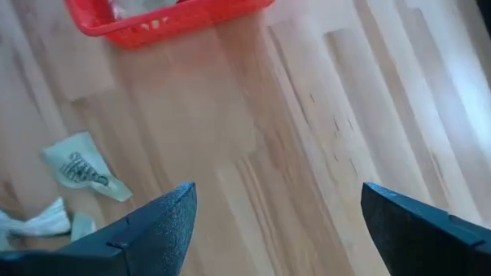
which way in the cam pic up or down so the jaws face the red basket at (133, 32)
up
Estimate the straight-line distance from the gripper tips to the packet at (72, 158). Report lengths in m.
0.16
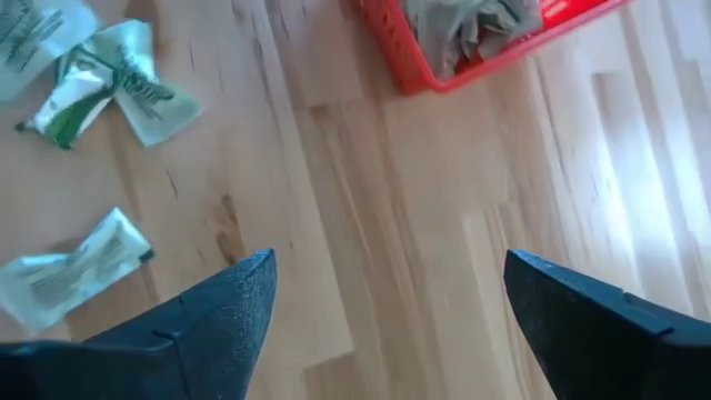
which way in the cam pic up or down so the jaws face the red basket at (406, 57)
up
Estimate the straight-line distance from the gripper tips to the packet at (50, 282). Report lengths in m.
0.17
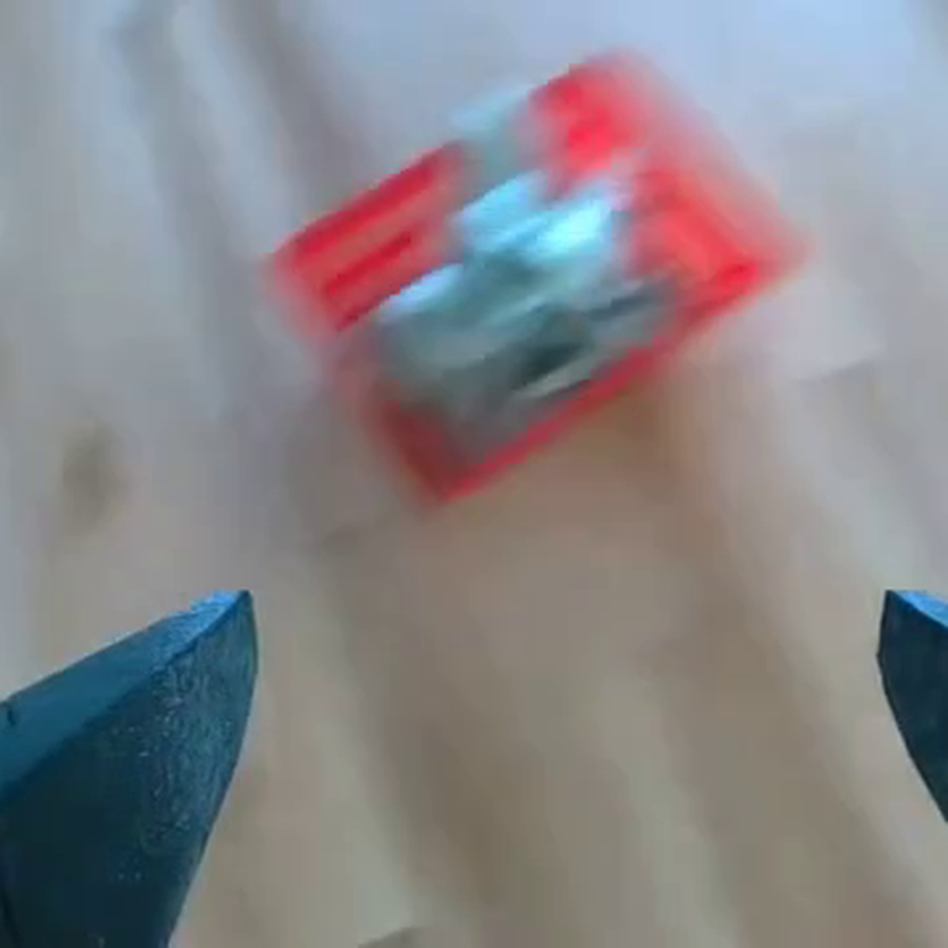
which way in the cam pic up or down so the jaws face the red basket at (709, 238)
up
